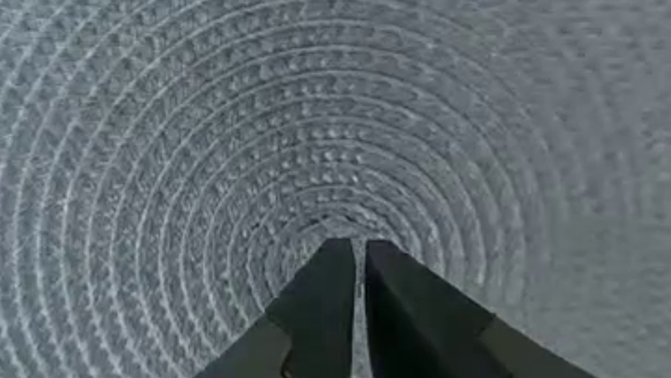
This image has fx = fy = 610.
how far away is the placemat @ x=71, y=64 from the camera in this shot 13.4 centimetres
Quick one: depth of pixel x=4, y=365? 14.4 centimetres
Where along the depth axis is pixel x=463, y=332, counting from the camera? 7.2 centimetres
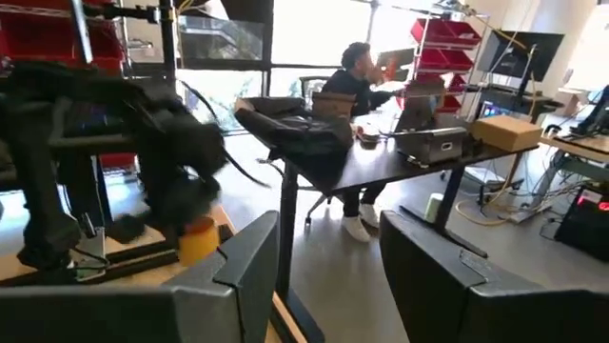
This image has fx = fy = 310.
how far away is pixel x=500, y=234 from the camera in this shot 243.8 centimetres
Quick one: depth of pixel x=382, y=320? 159.3 centimetres
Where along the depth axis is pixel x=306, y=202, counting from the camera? 263.8 centimetres
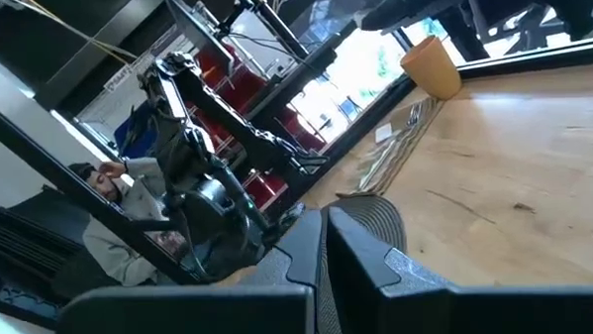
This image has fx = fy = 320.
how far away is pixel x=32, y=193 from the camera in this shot 276.5 centimetres
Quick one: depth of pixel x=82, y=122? 325.5 centimetres
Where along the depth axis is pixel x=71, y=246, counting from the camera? 247.4 centimetres
